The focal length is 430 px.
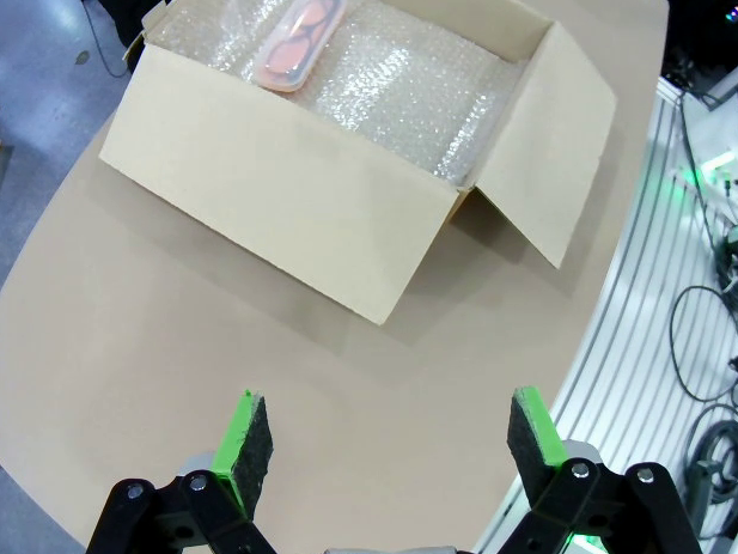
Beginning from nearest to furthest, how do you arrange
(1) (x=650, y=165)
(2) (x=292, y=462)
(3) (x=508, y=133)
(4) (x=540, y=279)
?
(3) (x=508, y=133) → (2) (x=292, y=462) → (4) (x=540, y=279) → (1) (x=650, y=165)

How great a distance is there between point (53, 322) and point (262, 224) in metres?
0.270

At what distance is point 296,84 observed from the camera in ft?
1.386

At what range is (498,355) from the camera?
410 mm

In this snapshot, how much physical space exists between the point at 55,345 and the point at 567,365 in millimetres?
545

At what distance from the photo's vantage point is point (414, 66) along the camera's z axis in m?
0.461

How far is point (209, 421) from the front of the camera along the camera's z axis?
0.377 m

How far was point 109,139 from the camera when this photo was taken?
370 millimetres

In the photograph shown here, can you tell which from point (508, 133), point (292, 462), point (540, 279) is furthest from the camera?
point (540, 279)

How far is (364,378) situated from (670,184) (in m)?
0.660

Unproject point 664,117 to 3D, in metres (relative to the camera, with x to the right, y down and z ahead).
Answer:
(0.585, -0.317, 0.678)

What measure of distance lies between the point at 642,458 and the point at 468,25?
0.658 m

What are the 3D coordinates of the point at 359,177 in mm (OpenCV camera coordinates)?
(-8, -79, 341)

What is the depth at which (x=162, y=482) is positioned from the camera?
0.359 m

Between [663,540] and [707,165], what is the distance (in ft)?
2.812

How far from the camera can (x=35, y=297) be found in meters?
0.384

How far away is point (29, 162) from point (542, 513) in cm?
199.2

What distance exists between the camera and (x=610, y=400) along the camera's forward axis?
54.6 centimetres

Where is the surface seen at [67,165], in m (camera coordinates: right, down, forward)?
(-1.169, -0.435, 1.358)

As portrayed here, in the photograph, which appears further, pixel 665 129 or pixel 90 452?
pixel 665 129

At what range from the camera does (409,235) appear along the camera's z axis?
13.46 inches

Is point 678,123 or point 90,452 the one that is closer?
point 90,452
